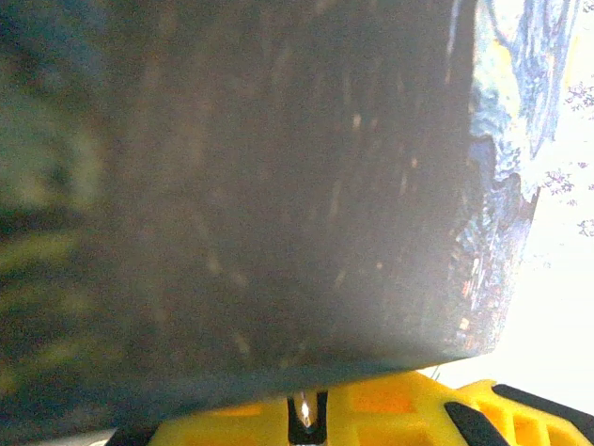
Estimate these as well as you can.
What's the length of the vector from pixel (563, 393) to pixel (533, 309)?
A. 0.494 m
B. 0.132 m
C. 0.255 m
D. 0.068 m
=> B
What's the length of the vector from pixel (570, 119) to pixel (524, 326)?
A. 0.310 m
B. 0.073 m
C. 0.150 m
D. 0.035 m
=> A
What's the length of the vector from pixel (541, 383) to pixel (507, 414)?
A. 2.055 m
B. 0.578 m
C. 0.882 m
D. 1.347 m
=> B
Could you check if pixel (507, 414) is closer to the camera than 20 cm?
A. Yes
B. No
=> A
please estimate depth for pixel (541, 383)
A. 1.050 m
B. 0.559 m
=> B
